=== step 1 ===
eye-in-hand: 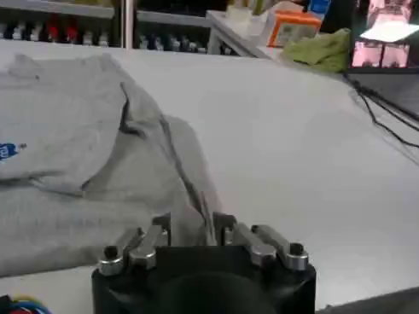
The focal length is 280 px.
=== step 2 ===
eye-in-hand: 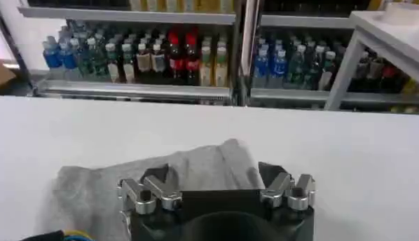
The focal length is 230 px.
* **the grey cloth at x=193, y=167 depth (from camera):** 22.3 centimetres
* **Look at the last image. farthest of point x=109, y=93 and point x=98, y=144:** point x=109, y=93
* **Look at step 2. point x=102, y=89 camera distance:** 106.7 centimetres
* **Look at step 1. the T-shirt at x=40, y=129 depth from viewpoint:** 32.7 centimetres
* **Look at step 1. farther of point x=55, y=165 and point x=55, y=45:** point x=55, y=45
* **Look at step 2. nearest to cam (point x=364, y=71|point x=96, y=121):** point x=96, y=121
